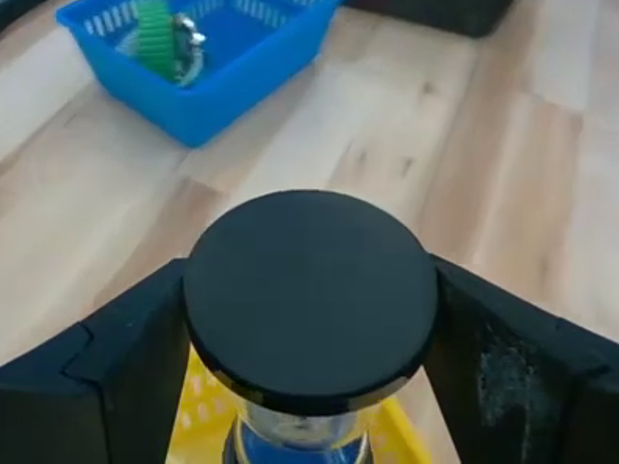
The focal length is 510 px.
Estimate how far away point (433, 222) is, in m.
0.278
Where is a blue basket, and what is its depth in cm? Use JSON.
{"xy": [261, 0], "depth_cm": 37.2}
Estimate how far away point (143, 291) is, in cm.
8.6
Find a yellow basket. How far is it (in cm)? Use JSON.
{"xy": [205, 411], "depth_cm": 19.9}
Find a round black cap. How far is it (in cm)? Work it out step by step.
Pixel: (310, 277)
Opposite edges: (185, 303), (436, 303)
Size in the image = 436 − 185 = 251 px
Physical size ≈ 4.4 cm
Depth = focal length × physical size / size in the image = 510 × 4.4 / 251 = 8.9 cm
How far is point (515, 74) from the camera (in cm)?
36.5
